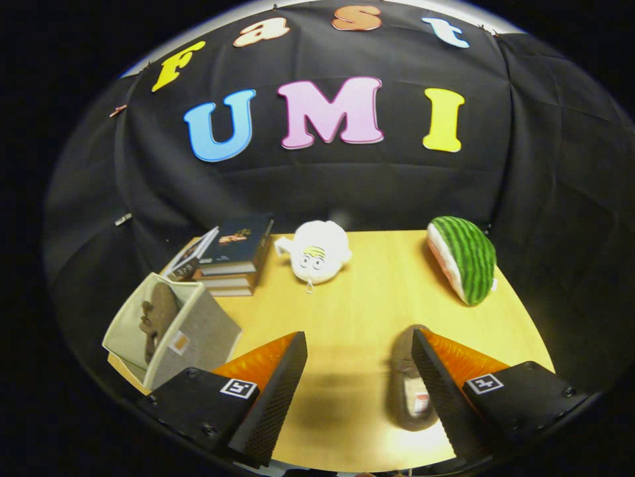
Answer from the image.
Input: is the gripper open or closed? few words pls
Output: It's open
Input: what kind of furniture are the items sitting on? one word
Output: Table
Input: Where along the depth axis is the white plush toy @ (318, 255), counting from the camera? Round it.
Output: 51 cm
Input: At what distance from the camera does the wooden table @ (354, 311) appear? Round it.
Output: 43 cm
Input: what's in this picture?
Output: A fisheye view from a gripper over a table with a storage bin, books, a white plush and a watermelon-like plush, in front of a black cloth with colorful letters on it.
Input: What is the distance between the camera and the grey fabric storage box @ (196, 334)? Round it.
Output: 29 cm
